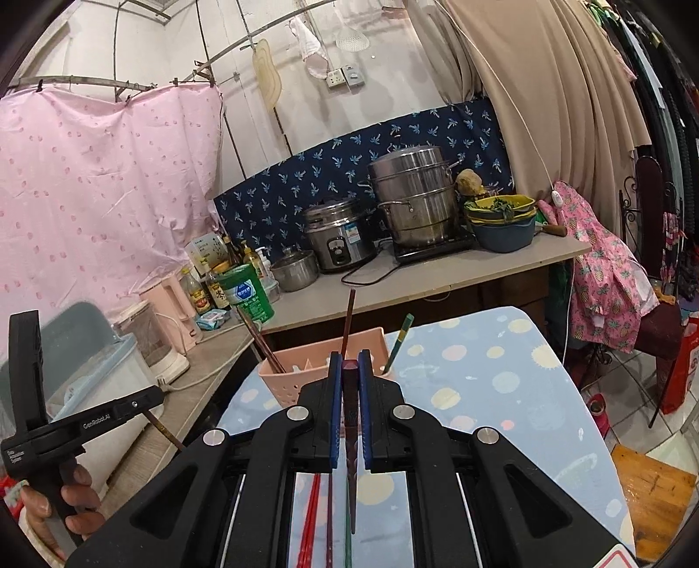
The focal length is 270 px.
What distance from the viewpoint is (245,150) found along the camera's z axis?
1209 millimetres

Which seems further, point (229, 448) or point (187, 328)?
point (187, 328)

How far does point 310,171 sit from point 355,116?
36.6 cm

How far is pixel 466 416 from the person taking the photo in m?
0.340

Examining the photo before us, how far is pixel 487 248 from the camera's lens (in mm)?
783

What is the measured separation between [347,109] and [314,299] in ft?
3.084

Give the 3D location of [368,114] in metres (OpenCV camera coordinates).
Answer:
(0.085, -0.859, 1.092)

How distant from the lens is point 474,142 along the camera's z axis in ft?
3.084

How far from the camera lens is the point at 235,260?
1.186 metres

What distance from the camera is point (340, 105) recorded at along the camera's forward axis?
3.549 ft

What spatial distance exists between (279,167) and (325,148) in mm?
233

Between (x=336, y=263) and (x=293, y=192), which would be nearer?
(x=336, y=263)

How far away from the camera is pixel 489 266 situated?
0.689 metres

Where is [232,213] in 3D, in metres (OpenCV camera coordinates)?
(-0.614, -0.415, 1.266)

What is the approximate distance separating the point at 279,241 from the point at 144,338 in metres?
0.841

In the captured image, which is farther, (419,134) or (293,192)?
(293,192)

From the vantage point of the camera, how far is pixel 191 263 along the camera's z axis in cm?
109.3

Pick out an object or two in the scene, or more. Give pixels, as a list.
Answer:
- dark reddish chopstick [351,472]
